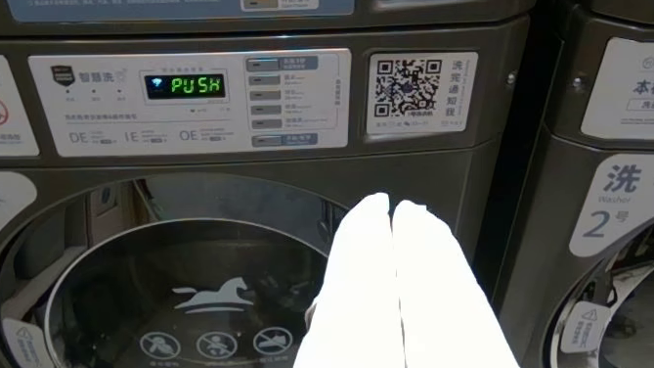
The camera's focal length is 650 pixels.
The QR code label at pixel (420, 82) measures 9.8 cm across.
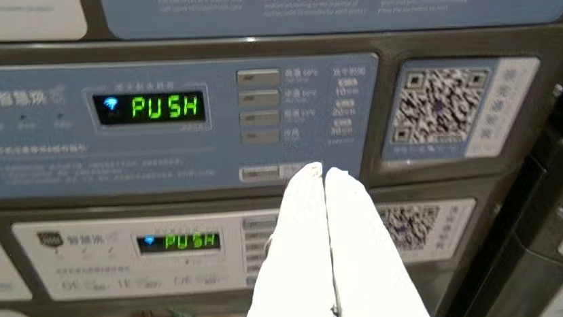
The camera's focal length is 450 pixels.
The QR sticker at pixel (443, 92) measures 6.2 cm across.
